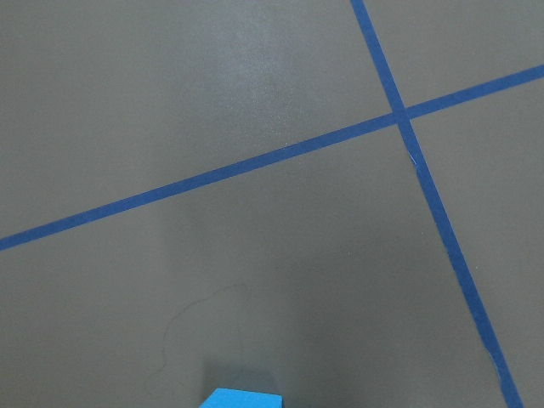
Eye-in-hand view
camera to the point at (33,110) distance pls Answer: Roughly 35.5 cm.
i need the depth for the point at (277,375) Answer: 28.8 cm, roughly.
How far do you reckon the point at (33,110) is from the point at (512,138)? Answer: 40.6 cm or so.
